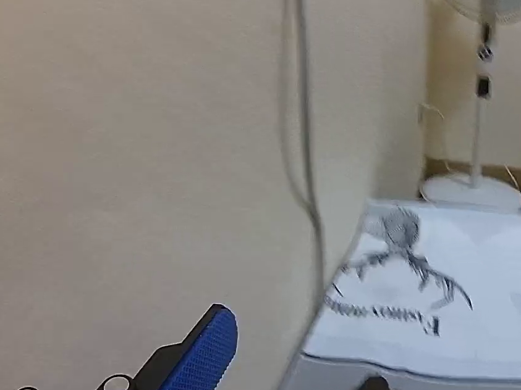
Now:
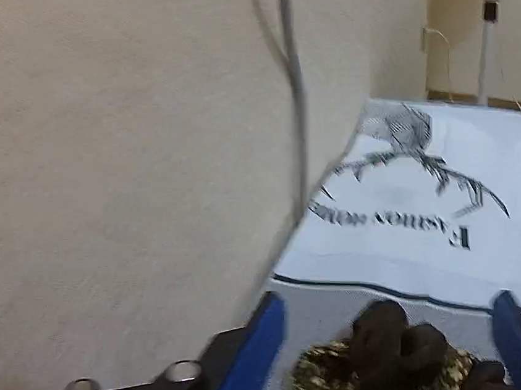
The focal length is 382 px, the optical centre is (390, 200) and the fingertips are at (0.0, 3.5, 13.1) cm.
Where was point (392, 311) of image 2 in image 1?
[379, 381]
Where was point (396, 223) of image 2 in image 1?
[387, 315]
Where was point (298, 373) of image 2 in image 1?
out of view
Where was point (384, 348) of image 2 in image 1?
out of view
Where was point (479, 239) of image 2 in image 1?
[447, 327]
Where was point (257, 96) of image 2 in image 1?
[288, 238]
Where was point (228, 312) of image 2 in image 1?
[271, 383]
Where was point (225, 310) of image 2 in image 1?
[270, 382]
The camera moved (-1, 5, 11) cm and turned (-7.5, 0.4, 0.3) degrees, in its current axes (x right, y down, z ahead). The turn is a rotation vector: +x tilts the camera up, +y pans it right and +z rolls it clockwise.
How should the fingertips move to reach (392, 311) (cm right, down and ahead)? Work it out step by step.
In image 1: (379, 381)
Lens distortion: too large to triangulate
Depth ≈ 15.5 cm
Right of the camera ≈ 0.1 cm
Down from the camera ≈ 4.7 cm
Offset = (right, down, depth) − fingertips = (0.1, 4.7, 15.5) − (0.0, 3.5, 13.1) = (0.1, 1.2, 2.4) cm
Between the fingers? no
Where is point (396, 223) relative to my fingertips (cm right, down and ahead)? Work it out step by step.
In image 1: (387, 315)
Lens distortion: too large to triangulate
Depth ≈ 27.6 cm
Right of the camera = (x − centre x) × depth / focal length = (396 − 390) × 27.6 / 382 = 0.4 cm
Down from the camera = (y − centre y) × depth / focal length = (223 − 200) × 27.6 / 382 = 1.7 cm
Offset = (right, down, depth) − fingertips = (0.4, 1.7, 27.6) − (0.0, 3.5, 13.1) = (0.4, -1.8, 14.5) cm
Between the fingers? no
